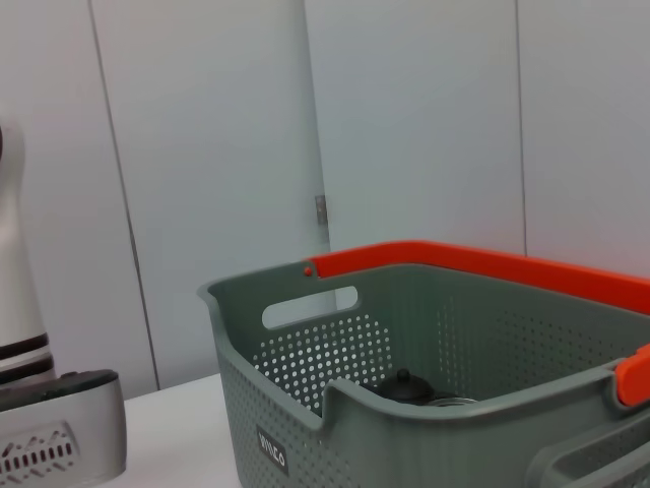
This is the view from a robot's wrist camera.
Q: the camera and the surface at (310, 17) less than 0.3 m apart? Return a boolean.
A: false
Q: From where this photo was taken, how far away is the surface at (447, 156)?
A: about 61.2 cm
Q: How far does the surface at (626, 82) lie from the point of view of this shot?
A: about 43.0 cm
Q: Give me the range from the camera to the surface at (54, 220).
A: about 74.2 cm
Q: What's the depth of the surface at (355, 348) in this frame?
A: about 64.1 cm
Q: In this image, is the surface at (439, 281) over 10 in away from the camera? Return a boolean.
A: true
